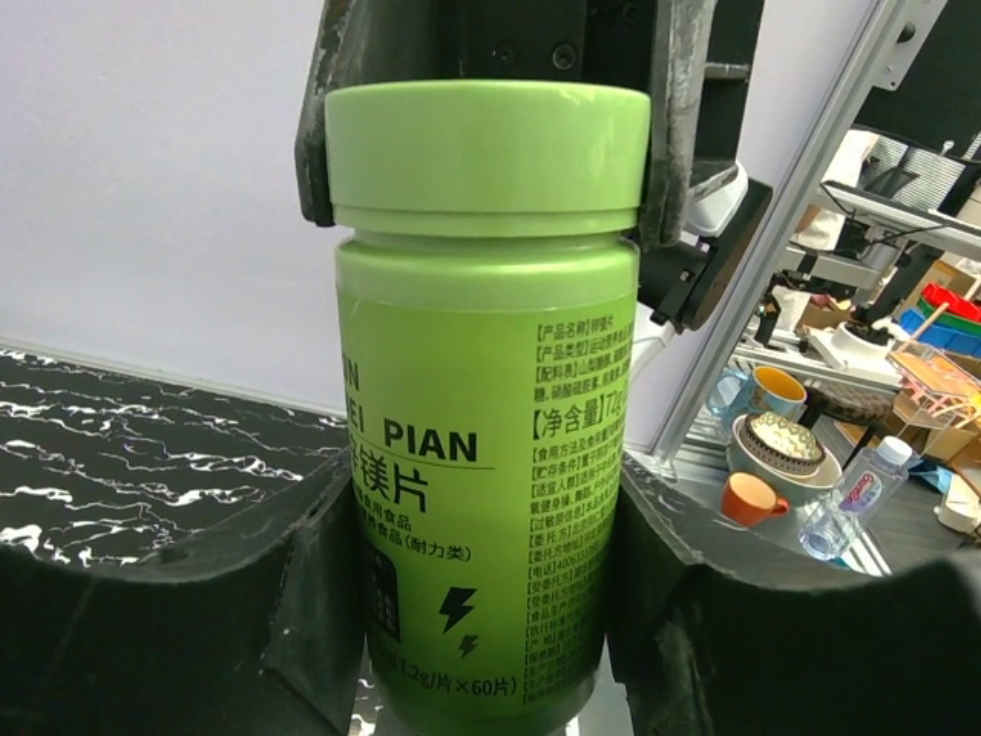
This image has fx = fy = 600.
Judging from the image, the green lid is about 0.04 meters long.
The estimated width of the green lid is 0.02 meters.
